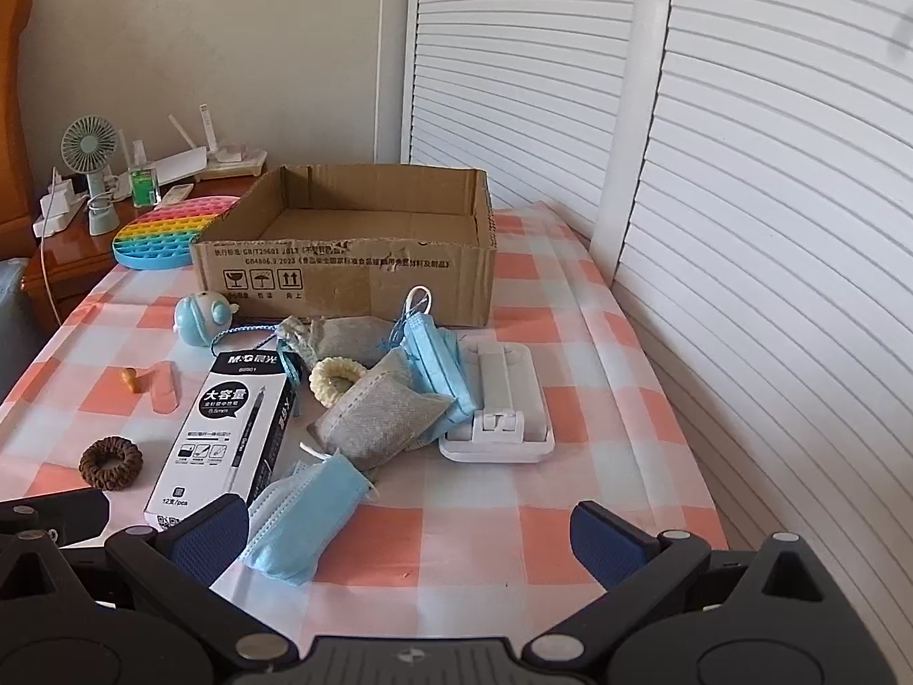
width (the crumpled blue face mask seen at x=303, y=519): 4.3 cm
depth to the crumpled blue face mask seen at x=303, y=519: 23.9 cm
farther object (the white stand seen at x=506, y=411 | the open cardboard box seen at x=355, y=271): the open cardboard box
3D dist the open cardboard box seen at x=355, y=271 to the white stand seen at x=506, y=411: 17.1 cm
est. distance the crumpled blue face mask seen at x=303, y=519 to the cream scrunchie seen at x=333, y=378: 12.8 cm
